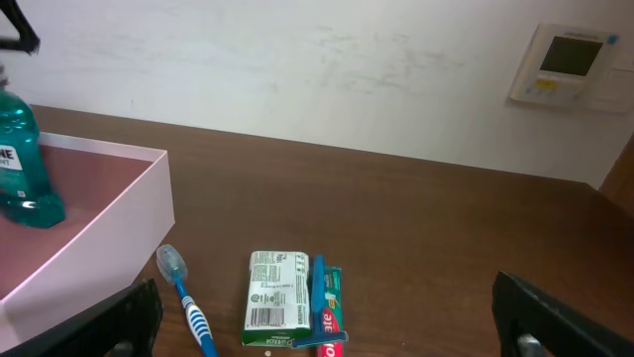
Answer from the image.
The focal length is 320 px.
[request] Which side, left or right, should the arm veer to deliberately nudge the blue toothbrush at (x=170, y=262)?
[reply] left
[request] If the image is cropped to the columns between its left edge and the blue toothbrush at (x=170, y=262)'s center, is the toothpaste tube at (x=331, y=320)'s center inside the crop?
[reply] no
